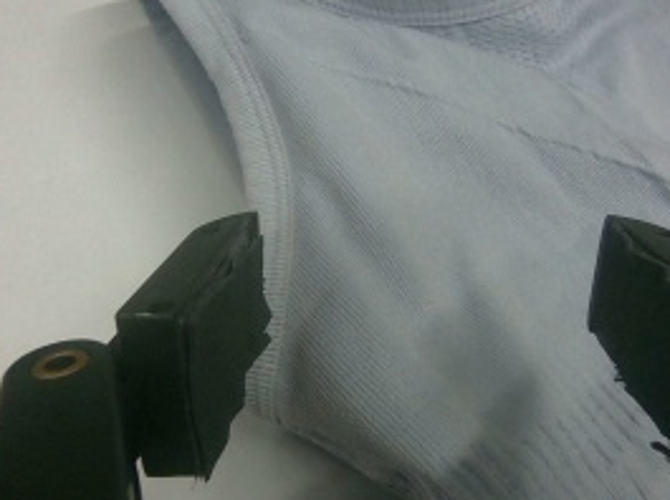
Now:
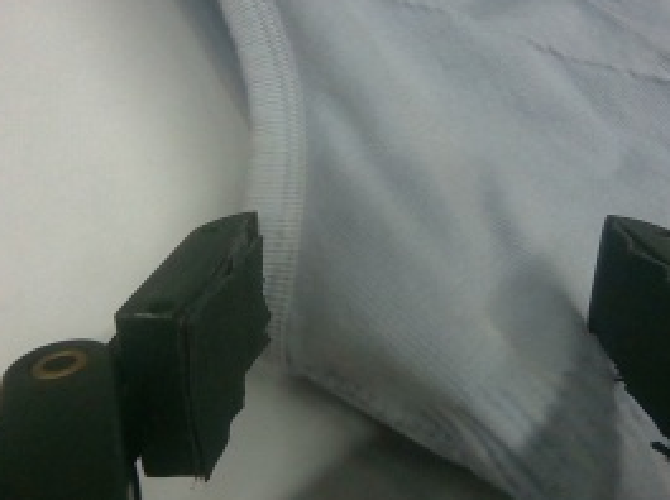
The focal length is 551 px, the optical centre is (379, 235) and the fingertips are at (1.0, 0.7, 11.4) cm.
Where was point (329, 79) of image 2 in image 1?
[316, 162]
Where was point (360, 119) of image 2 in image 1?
[344, 190]
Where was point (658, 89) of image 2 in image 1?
[618, 171]
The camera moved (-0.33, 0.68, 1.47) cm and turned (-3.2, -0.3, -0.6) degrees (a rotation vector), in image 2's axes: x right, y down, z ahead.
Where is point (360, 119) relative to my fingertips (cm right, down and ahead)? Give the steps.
Same point in image 1: (344, 190)
Lens distortion: small
Corrected for the turn = (344, 190) rotated by (3.2, 0.3, 0.6) degrees = (347, 159)
Disparity in y = 159 - 119 = 40 px
Pixels from centre = 159 - 235 = -76 px
Depth = (focal length * move down - pixels from centre * move ahead) / disparity = (551 * 0.68 - (-76) * 1.47) / 40 = (374.68 - (-111.72)) / 40 = 486.4 / 40 = 12.2 cm
Right of the camera = (x - centre x) * depth / focal length = (360 - 379) * 12.2 / 551 = -0.4 cm
Down from the camera = (y - centre y) * depth / focal length = (119 - 235) * 12.2 / 551 = -2.6 cm
Offset = (right, down, depth) - fingertips = (-0.4, -2.6, 12.2) - (1.0, 0.7, 11.4) = (-1.4, -3.3, 0.8) cm
Between the fingers? no
